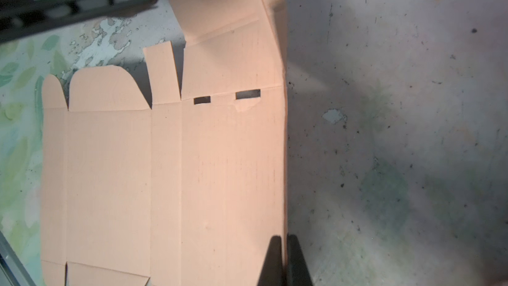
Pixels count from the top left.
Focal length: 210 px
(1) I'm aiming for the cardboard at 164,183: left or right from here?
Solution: To grasp the cardboard at 164,183, the jaws have to slide left.
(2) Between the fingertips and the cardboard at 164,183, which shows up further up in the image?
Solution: The cardboard at 164,183 is further up in the image.
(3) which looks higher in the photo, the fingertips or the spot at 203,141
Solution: The spot at 203,141 is higher in the photo.
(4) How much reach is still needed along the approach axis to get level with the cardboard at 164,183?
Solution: Moving straight along its axis, the tool tip reaches the level of the cardboard at 164,183 after 0.063 metres.
